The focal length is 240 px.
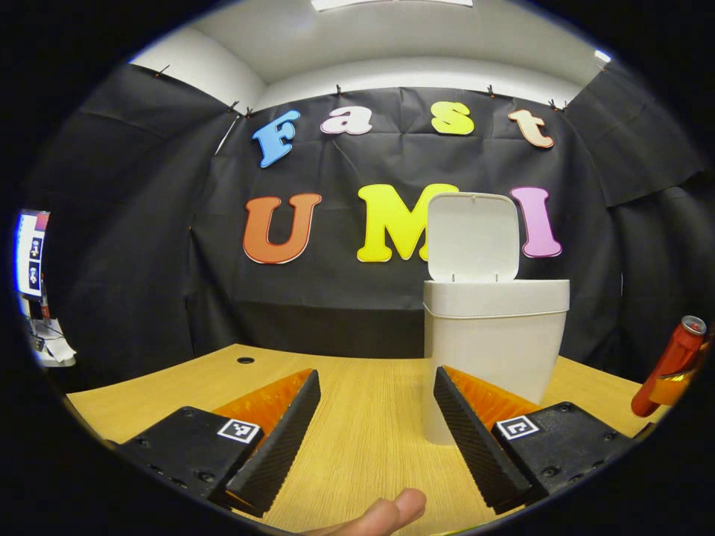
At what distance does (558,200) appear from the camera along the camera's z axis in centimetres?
62.6

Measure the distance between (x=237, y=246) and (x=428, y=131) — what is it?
0.88 metres

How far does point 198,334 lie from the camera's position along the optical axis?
72.2cm

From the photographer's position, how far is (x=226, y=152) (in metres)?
0.84

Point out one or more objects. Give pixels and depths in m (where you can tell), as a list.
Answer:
- white garbage bin [495, 350]: 0.217 m
- can [670, 365]
- wooden desk [360, 417]: 0.338 m
- screen [30, 253]

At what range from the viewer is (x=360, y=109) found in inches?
32.80

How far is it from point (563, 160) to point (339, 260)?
1.04m

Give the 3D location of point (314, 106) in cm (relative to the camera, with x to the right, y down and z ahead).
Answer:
(-22.4, -86.5, 86.5)

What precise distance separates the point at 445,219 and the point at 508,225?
0.431 ft

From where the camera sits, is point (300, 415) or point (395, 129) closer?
point (300, 415)

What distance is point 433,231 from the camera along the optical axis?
410 millimetres

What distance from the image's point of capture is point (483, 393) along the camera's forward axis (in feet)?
0.32

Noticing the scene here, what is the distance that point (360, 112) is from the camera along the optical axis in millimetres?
830

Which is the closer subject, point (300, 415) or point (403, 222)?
point (300, 415)

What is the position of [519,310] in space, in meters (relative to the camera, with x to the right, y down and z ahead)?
(0.174, 0.051, 0.210)

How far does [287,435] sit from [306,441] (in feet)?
0.92

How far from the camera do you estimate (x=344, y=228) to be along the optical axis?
751 millimetres

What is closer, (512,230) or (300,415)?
(300,415)
